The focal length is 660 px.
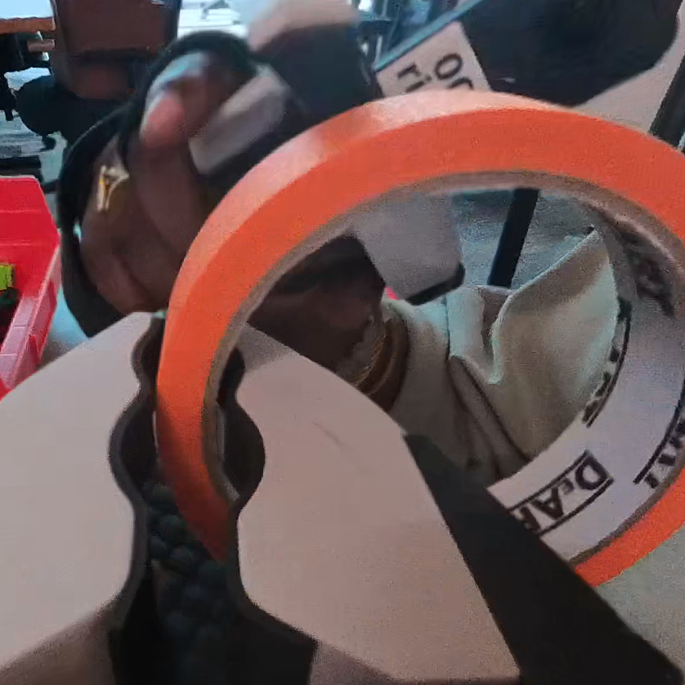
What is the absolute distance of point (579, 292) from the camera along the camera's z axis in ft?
1.201

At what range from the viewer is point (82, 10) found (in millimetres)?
1754

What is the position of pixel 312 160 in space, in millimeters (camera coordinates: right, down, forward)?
(-6, -26, 99)

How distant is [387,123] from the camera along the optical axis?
10.1 centimetres

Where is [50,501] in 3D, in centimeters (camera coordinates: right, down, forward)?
(-3.7, 2.0, 7.6)

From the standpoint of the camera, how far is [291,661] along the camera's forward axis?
0.068 metres

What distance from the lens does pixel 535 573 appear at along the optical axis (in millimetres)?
79

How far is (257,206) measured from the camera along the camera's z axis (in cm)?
9.8

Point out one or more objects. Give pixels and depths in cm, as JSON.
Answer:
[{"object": "orange tape roll", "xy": [427, 141], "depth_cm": 9.9}]

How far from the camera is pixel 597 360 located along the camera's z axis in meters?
0.342

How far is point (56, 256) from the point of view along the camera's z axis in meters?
0.457
